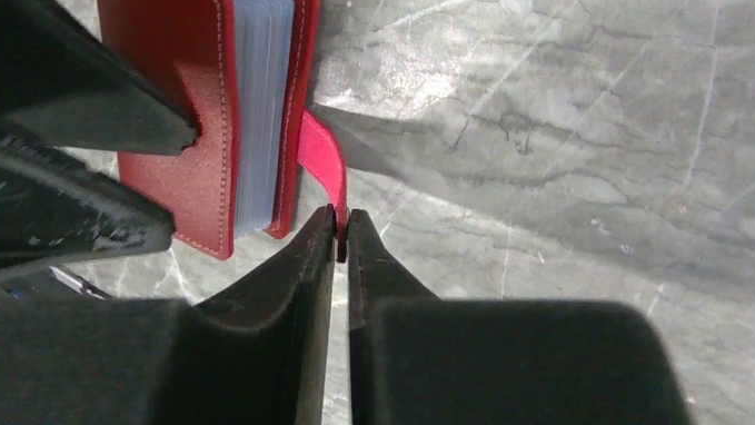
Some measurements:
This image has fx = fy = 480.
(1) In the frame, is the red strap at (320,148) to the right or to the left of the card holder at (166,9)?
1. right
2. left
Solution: 1
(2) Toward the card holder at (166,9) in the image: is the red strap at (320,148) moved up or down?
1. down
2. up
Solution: 2
